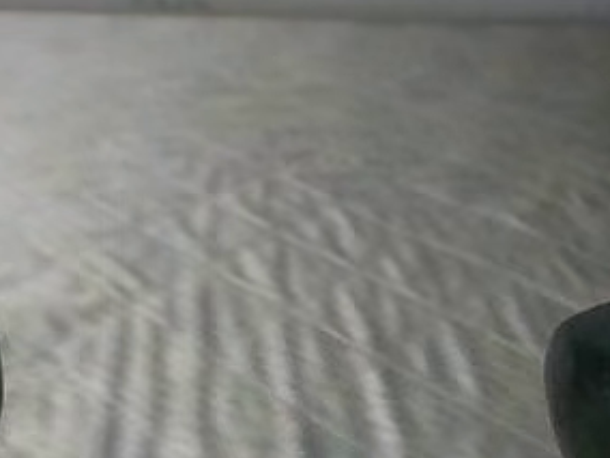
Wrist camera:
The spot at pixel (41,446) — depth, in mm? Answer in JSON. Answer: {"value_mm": 594}
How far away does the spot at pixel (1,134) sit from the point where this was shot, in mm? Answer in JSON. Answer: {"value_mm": 1003}
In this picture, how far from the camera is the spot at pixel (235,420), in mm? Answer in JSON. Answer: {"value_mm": 633}
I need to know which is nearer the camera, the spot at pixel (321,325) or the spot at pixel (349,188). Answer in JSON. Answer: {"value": "spot at pixel (321,325)"}
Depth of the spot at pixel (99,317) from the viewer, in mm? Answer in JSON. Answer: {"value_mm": 726}
